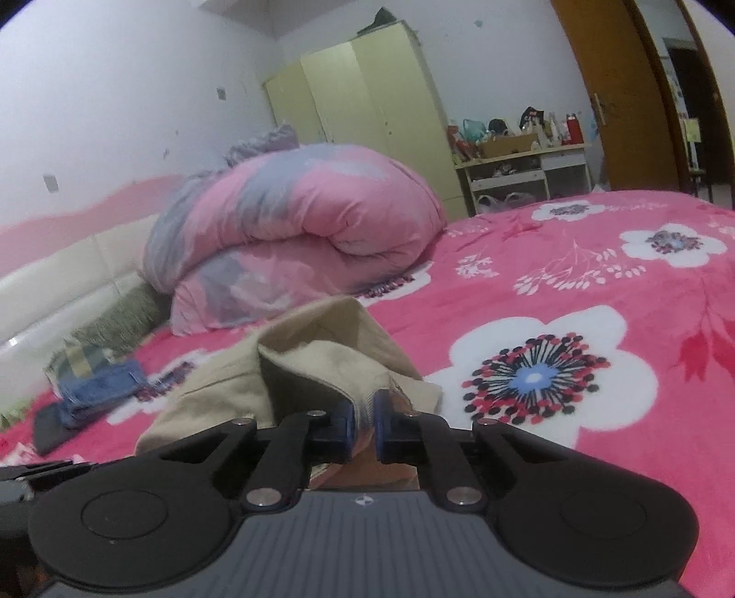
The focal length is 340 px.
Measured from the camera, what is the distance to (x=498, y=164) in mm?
1757

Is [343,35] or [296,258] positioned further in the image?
[343,35]

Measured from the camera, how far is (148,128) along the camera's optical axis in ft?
3.941

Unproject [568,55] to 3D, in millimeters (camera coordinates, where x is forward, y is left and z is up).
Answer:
(1430, -1330, 1681)

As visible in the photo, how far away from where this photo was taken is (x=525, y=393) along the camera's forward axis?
26.5 centimetres

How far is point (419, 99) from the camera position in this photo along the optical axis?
5.604 ft

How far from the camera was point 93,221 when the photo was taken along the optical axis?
93.7 centimetres

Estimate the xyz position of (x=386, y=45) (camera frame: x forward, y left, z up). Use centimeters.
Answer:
(158.5, -13.7, 161.3)

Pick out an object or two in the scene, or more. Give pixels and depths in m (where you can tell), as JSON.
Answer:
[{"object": "cluttered shelf", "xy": [524, 169], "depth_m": 1.694}, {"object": "wooden door", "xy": [611, 92], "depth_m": 1.282}, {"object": "white headboard", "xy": [55, 285]}, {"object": "wardrobe", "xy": [367, 110], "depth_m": 1.808}]

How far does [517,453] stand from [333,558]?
0.161ft

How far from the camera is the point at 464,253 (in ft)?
2.281

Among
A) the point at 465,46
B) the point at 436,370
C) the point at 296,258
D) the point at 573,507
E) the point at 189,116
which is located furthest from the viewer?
the point at 465,46

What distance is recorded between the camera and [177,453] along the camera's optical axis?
0.073 metres

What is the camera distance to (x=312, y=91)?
1810 mm

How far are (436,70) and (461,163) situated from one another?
756 mm

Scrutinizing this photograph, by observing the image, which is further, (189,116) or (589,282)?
(189,116)

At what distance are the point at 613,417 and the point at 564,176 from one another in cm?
193.4

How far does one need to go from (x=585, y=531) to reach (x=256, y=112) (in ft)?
7.930
